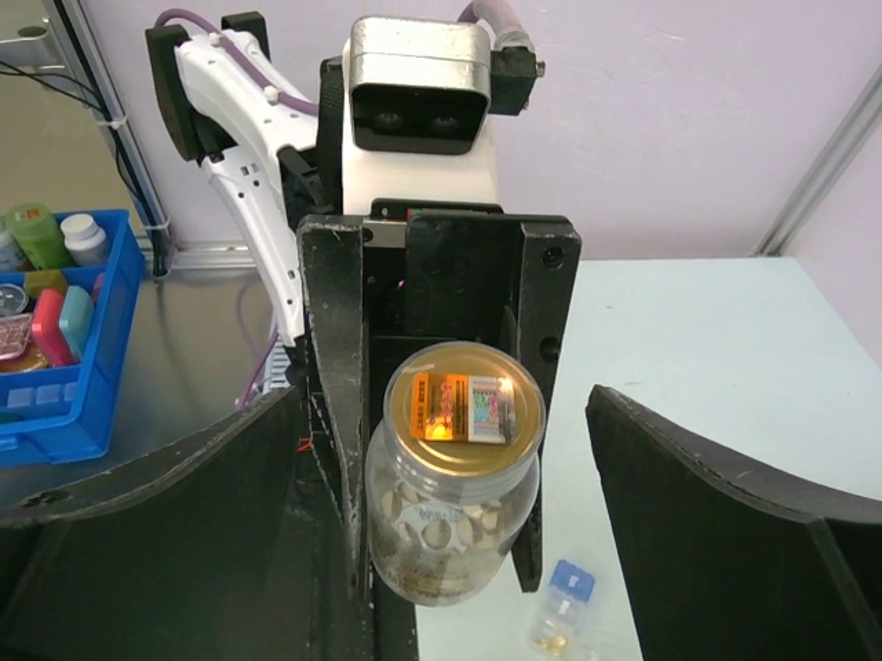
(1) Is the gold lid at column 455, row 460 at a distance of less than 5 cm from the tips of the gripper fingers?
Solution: yep
